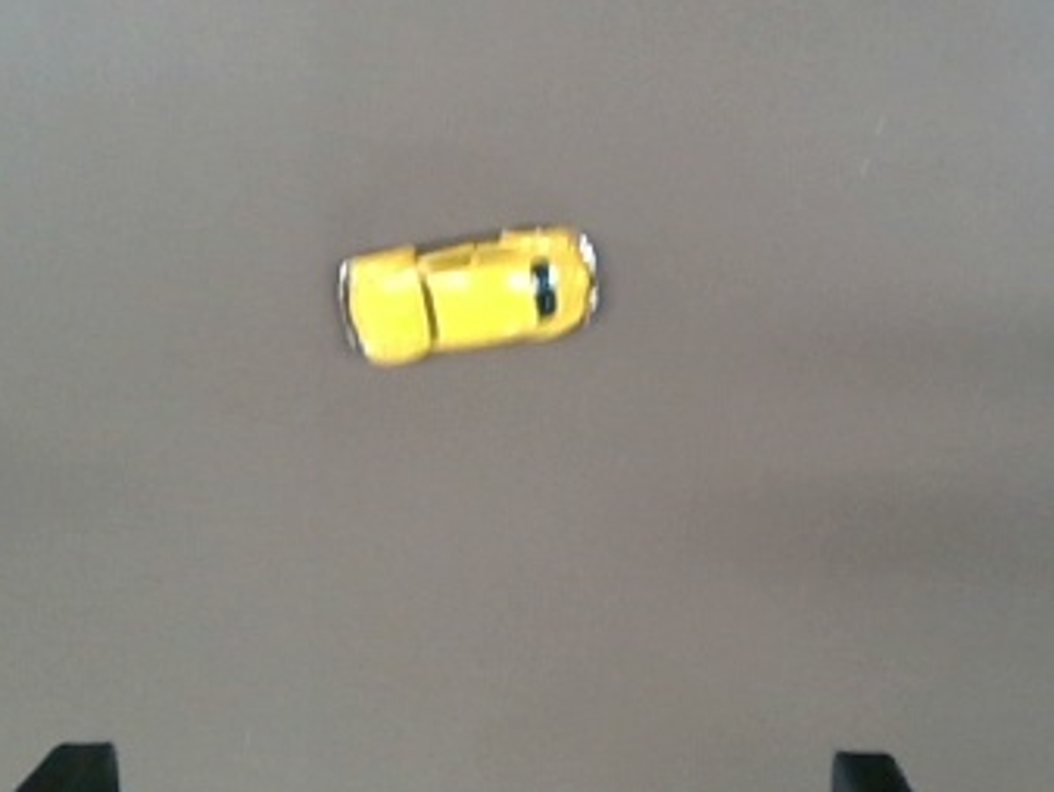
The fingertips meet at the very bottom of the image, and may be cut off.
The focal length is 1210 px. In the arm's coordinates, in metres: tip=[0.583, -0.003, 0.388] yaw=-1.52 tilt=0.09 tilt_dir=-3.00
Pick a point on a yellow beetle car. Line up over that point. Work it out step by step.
Yellow beetle car: pixel (519, 285)
Where the gripper would land: (524, 310)
Error right in the picture ≈ -0.001 m
Error up in the picture ≈ 0.011 m
Picture right, in the arm's axes = (cos(yaw), sin(yaw)) = (cos(-1.52), sin(-1.52)) = (0.051, -0.999)
Picture up, in the arm's axes = (-sin(yaw), cos(yaw)) = (0.999, 0.051)
Move = error right × picture right + error up × picture up = -0.001 × (0.051, -0.999) + 0.011 × (0.999, 0.051) = (0.011, 0.002) m
New position = tip + move = (0.583, -0.003) + (0.011, 0.002) = (0.594, -0.001) m
Distance to move = √(0.011² + 0.002²) = 0.011 m
Already lined up (within 0.02 m)? 0.011 < 0.02, so yes
